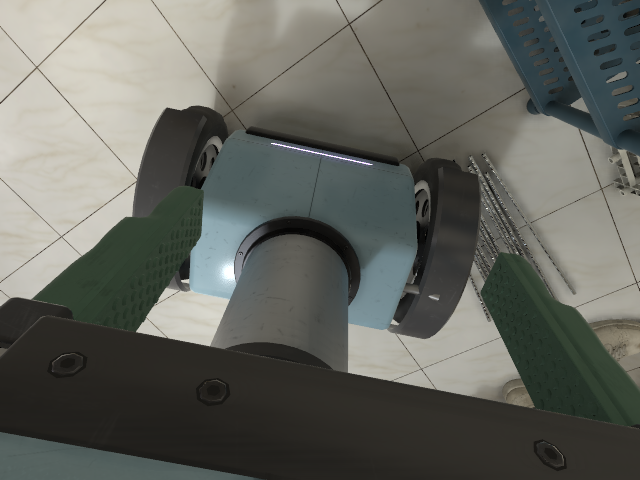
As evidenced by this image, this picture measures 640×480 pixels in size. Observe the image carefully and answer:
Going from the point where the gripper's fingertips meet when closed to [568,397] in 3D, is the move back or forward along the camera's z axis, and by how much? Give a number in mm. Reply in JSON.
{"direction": "back", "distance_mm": 52}

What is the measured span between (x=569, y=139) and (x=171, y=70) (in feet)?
2.83

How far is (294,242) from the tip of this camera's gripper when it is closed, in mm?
401

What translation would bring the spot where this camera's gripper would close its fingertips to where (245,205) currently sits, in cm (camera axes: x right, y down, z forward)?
(-12.1, -5.3, 44.3)

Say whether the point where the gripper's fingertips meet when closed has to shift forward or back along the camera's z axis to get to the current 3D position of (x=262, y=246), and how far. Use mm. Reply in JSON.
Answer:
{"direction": "forward", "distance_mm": 414}

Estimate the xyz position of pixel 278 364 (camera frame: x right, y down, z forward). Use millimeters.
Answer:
(-7, 20, 64)

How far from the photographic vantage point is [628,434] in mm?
66

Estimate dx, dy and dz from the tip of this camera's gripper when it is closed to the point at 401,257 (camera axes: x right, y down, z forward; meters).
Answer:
(0.112, 0.025, 0.449)

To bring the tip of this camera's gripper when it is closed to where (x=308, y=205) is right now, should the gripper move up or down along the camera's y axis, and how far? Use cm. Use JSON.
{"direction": "up", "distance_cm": 5.4}

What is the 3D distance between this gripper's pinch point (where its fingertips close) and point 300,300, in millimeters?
299

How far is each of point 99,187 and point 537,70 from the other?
1.00 meters

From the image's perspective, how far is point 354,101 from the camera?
0.85 m

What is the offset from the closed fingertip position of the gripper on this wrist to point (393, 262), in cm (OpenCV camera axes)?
(10.0, 3.3, 45.4)

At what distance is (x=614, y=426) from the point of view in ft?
0.22

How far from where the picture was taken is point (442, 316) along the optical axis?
2.192ft

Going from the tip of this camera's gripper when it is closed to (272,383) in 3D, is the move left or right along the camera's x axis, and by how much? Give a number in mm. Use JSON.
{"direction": "left", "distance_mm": 18}

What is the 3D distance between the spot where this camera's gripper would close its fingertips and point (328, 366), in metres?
0.26

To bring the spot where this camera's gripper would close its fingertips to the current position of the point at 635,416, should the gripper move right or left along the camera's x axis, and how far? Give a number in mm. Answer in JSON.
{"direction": "right", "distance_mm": 58}

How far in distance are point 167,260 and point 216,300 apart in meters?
1.05

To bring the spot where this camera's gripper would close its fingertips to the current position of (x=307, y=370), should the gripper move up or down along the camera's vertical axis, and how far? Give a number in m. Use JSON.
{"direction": "down", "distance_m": 0.020}
